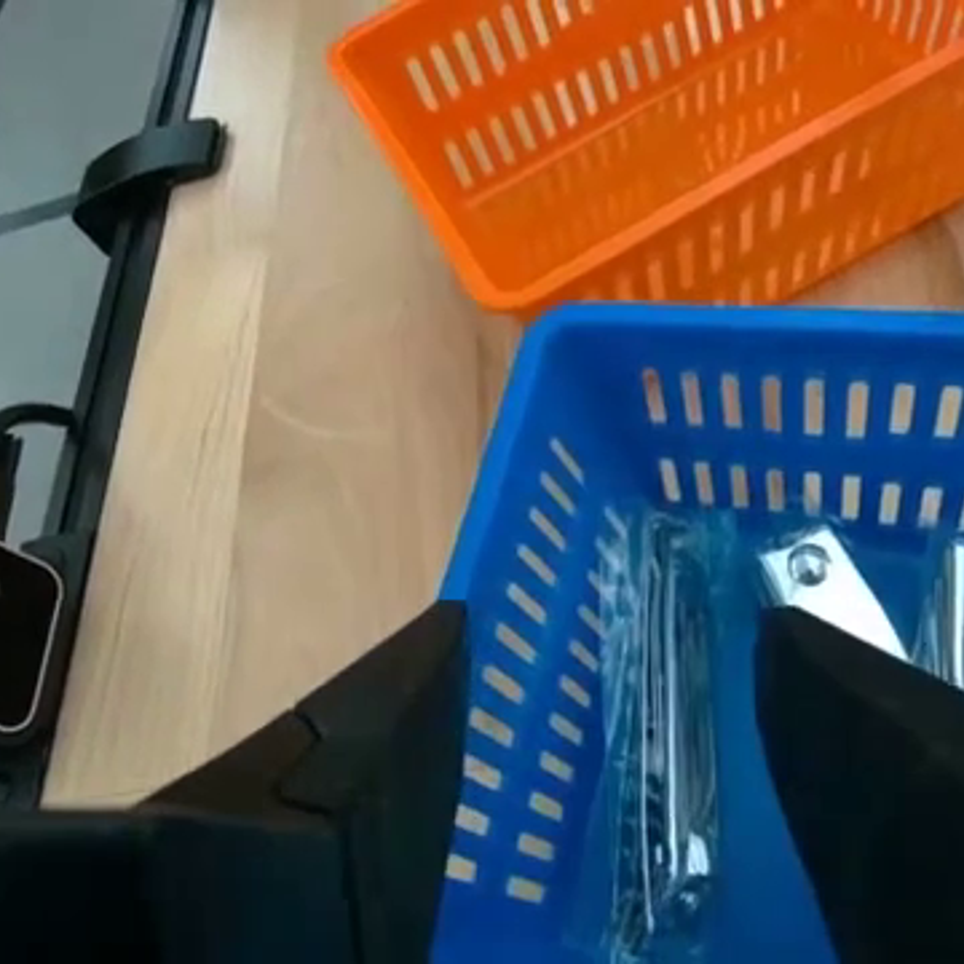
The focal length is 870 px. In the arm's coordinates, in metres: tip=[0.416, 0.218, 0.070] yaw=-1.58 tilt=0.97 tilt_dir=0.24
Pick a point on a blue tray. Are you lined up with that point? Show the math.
Blue tray: at (574, 456)
Where the gripper would land if lowered straight down: (693, 758)
Gap right in the image: about -0.011 m
Gap up in the image: about 0.047 m
Image right, in the arm's axes = (cos(yaw), sin(yaw)) = (cos(-1.58), sin(-1.58)) = (-0.009, -1.000)
Image up, in the arm's axes = (-sin(yaw), cos(yaw)) = (1.000, -0.009)
Move = gap right * image right + gap up * image up = -0.011 * (-0.009, -1.000) + 0.047 * (1.000, -0.009) = (0.047, 0.011) m
New position = tip + move = (0.416, 0.218) + (0.047, 0.011) = (0.463, 0.229) m
Distance to move = sqrt(0.047^2 + 0.011^2) = 0.048 m
Lined up (within 0.02 m)? 0.048 >= 0.02, so no
